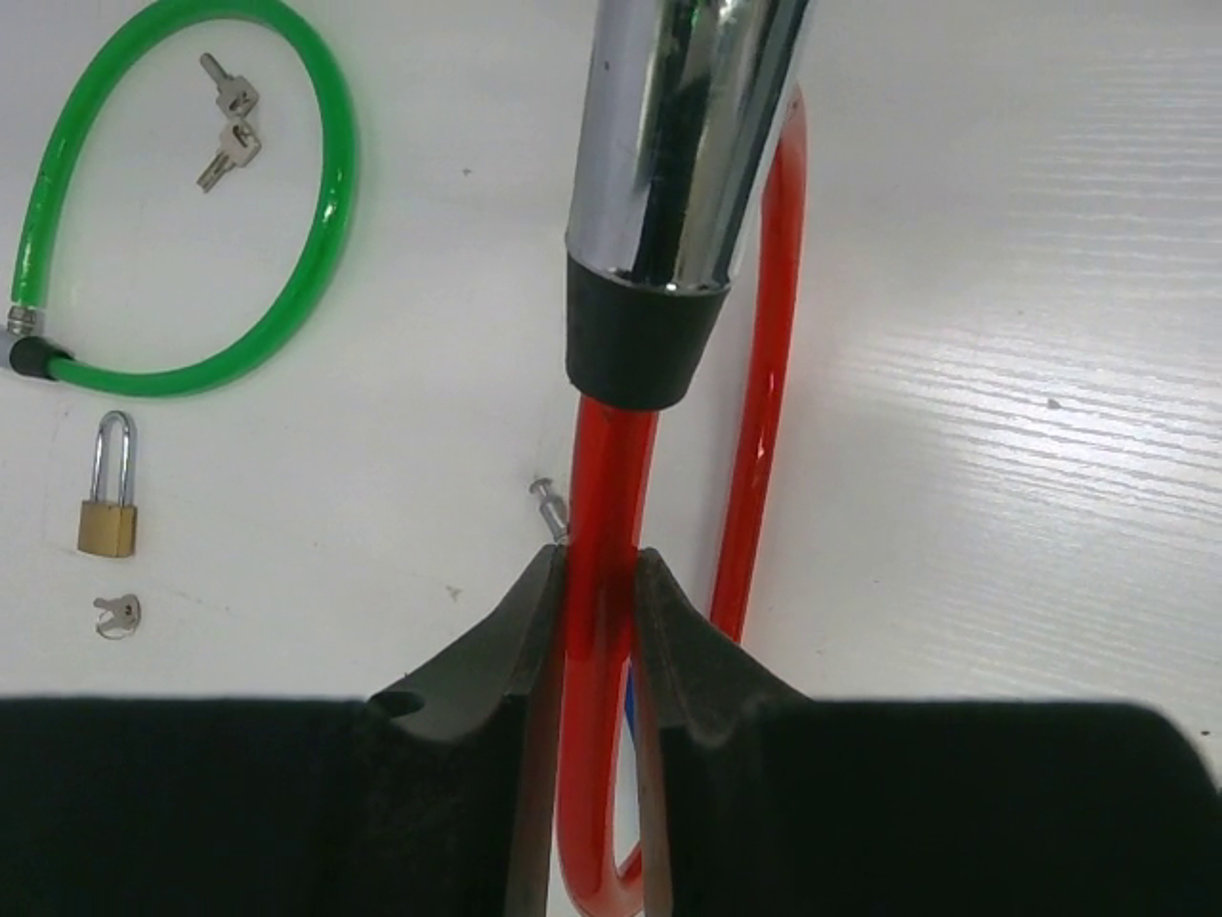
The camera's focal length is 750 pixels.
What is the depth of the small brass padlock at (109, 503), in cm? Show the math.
Real span ≈ 7.4 cm
Edge pixels: (105, 557), (116, 412)
Span in the image = √((116 - 105)² + (557 - 412)²) = 145 px
Distance = focal length · real span / span in the image = 750 · 7.4 / 145 = 38.3 cm
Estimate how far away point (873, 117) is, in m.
0.24
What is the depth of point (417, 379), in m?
0.31
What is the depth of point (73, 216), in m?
0.39
